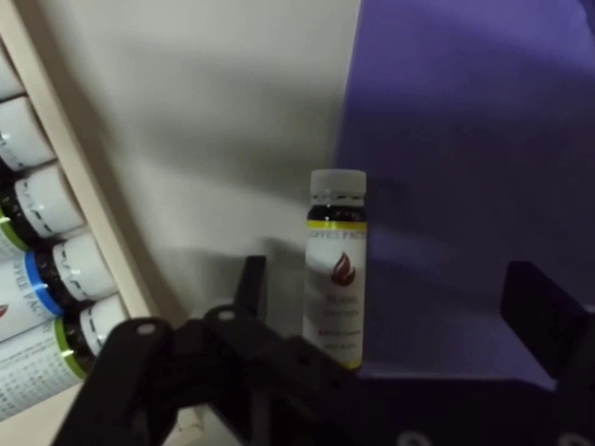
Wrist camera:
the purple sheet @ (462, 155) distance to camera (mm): 209
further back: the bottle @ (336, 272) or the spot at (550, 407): bottle @ (336, 272)
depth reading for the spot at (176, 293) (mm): 180
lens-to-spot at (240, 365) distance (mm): 100
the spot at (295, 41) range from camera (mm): 189
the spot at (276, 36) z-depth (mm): 187
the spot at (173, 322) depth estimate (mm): 180
